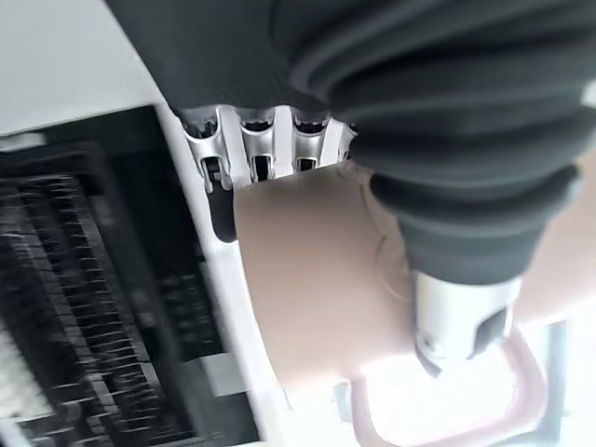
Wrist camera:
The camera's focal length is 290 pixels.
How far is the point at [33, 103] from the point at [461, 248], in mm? The Euclidean distance from the point at [33, 103] to the point at [461, 248] measures 488 mm.
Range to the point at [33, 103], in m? In camera coordinates, the point at [33, 103] has a depth of 0.35 m.
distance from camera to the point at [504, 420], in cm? Seen from the camera, the point at [504, 420] lies at a depth of 10 cm.
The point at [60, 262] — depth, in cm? Along the camera's viewing axis, the point at [60, 262] is 42 cm out.
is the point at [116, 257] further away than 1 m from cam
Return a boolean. false
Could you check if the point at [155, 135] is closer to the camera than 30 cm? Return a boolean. false
